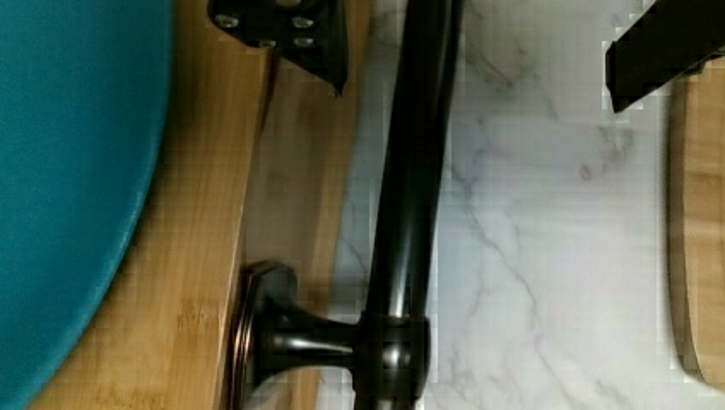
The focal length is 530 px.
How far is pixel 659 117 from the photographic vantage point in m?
0.257

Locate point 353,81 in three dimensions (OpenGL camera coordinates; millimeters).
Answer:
(-9, 61, -270)

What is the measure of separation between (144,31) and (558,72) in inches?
7.93

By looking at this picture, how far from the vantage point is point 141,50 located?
0.143 metres

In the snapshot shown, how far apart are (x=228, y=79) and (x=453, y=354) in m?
0.178

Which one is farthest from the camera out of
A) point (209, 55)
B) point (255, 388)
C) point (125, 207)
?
point (255, 388)

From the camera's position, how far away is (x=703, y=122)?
0.781ft

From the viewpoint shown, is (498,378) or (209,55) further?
(498,378)

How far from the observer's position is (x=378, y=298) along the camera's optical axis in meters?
0.183

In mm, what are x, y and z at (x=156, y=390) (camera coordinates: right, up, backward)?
(-61, -54, -151)

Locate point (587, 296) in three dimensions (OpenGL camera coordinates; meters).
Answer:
(0.105, -0.047, -0.256)

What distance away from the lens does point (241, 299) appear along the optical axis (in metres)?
0.166

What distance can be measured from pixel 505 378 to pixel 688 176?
12.6 cm

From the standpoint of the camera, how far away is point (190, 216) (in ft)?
0.504

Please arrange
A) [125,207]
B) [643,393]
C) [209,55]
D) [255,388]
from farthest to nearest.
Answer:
1. [643,393]
2. [255,388]
3. [209,55]
4. [125,207]

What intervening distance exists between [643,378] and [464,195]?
0.120 metres

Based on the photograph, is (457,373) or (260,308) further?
(457,373)

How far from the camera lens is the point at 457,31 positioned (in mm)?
193

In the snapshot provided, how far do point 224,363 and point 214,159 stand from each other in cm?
6.0

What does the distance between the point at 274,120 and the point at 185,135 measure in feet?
0.104

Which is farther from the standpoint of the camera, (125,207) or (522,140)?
(522,140)

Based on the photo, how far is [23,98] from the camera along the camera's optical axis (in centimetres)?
16.4

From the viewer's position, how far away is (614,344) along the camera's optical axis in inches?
9.90
